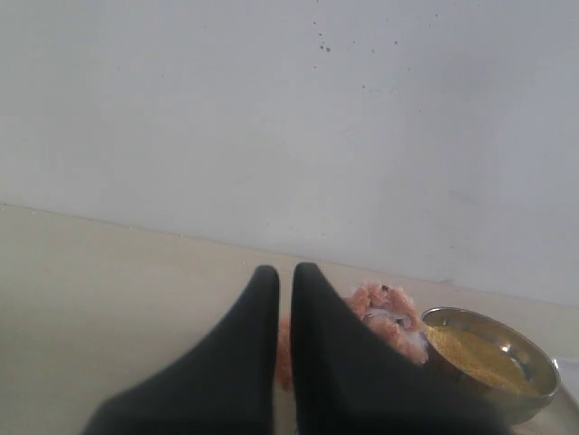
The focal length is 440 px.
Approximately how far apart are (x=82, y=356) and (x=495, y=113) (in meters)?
0.599

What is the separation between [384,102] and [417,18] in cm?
11.5

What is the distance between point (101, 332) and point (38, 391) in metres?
0.094

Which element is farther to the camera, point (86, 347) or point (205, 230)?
point (205, 230)

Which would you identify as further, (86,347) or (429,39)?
(429,39)

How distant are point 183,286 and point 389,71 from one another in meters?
0.403

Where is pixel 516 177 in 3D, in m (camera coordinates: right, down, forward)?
(0.342, -0.061, 0.679)

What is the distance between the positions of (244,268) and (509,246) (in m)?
0.429

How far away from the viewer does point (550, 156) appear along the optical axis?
0.664m

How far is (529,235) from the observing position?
2.368 feet

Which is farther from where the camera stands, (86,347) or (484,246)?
(484,246)

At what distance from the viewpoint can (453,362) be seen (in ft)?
1.553

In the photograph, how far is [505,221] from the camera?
0.712 meters

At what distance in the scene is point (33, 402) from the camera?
0.370m

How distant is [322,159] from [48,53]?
1.335 ft

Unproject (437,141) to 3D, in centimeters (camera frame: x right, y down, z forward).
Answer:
(21.7, -11.2, 65.6)

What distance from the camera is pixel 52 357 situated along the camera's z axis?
0.420 m

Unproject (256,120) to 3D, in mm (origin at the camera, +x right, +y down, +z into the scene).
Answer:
(-47, -142, 642)

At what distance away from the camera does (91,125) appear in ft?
2.122

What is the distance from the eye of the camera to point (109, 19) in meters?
0.584

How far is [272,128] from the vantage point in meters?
0.647
